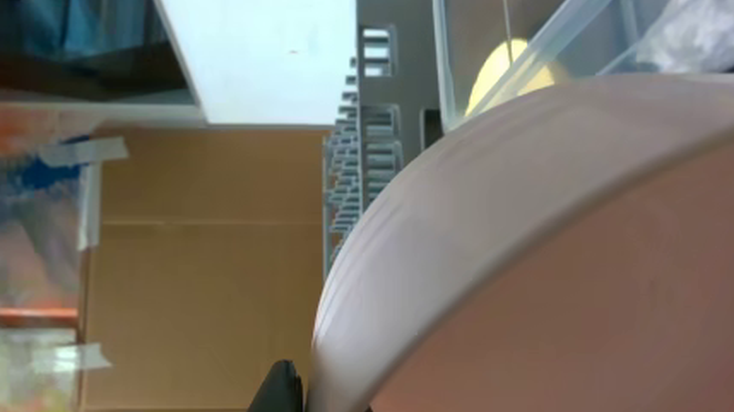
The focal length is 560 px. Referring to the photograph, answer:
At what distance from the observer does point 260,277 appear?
115.2 centimetres

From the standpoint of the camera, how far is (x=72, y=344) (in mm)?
1071

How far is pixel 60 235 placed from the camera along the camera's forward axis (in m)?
1.100

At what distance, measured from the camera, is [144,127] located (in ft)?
3.827

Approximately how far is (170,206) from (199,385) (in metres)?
0.377

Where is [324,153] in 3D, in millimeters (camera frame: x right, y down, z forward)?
(-87, -105, 1098)

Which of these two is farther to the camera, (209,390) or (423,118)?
(209,390)

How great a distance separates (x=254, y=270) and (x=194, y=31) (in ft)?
1.722

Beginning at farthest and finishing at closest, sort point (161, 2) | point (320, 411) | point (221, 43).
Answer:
point (221, 43) → point (161, 2) → point (320, 411)

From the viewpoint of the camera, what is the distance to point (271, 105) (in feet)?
3.632

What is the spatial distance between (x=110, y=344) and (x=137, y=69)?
1.855ft

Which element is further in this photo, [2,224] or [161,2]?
[2,224]

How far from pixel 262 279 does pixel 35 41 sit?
0.639 metres

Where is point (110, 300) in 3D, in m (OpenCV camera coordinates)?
(-0.532, 0.195, 1.096)

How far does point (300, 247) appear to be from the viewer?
3.855 feet

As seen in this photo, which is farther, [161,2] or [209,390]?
[209,390]

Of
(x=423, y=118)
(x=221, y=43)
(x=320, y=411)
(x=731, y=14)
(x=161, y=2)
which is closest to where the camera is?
(x=320, y=411)

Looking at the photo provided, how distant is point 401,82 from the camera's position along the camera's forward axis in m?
0.596

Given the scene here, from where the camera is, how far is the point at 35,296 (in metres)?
1.073

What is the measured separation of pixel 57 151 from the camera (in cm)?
112.5

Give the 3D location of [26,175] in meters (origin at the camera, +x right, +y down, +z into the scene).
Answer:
(-0.728, -0.066, 1.107)

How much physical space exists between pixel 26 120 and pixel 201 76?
0.472m

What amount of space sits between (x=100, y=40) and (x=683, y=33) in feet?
3.266
